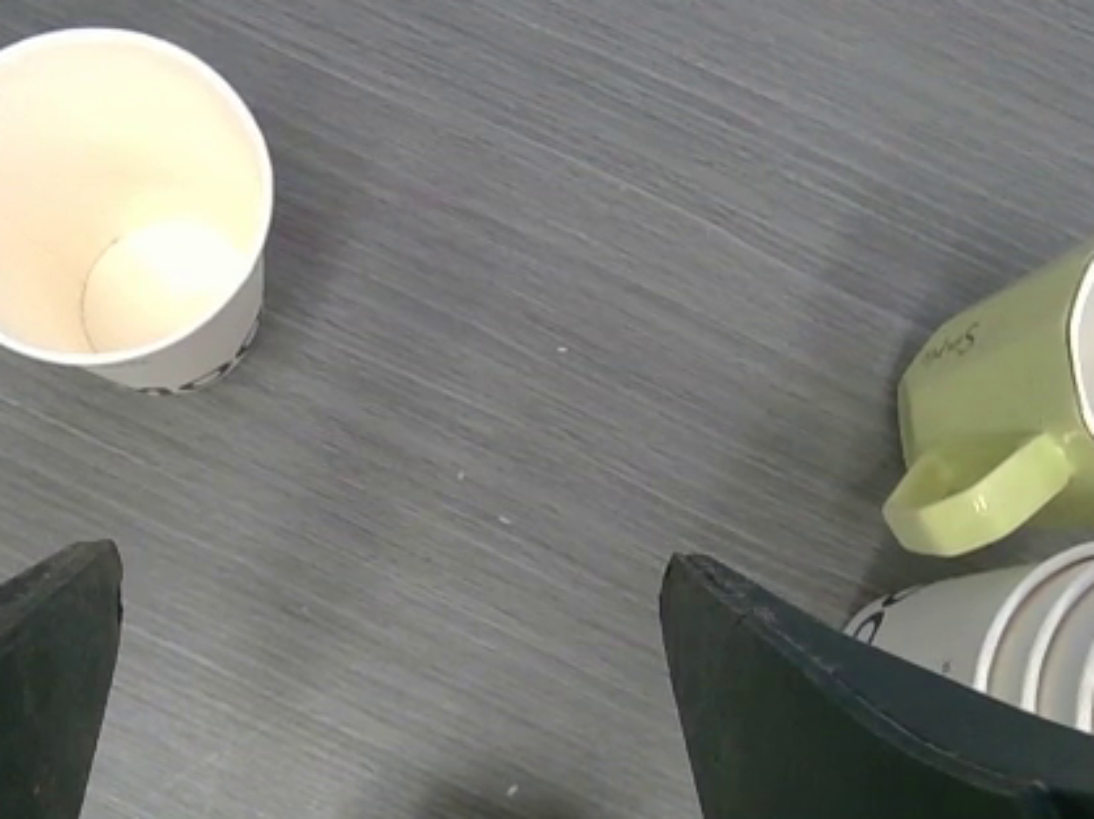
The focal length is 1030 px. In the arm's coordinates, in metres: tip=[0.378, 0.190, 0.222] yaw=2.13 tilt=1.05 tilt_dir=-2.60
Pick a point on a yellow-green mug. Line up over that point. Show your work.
Yellow-green mug: at (1071, 399)
Going straight down, the gripper lands at: (377, 615)
Offset right in the image ≈ 0.172 m
Offset up in the image ≈ 0.050 m
Image right, in the arm's axes = (cos(yaw), sin(yaw)) = (cos(2.13), sin(2.13)) = (-0.531, 0.848)
Image up, in the arm's axes = (-sin(yaw), cos(yaw)) = (-0.848, -0.531)
Move = offset right × image right + offset up × image up = 0.172 × (-0.531, 0.848) + 0.050 × (-0.848, -0.531) = (-0.134, 0.119) m
New position = tip + move = (0.378, 0.190) + (-0.134, 0.119) = (0.244, 0.309) m
Length of the move = √((-0.134)² + 0.119²) = 0.179 m
Lined up before the move (within 0.02 m)? 0.179 ≥ 0.02, so no
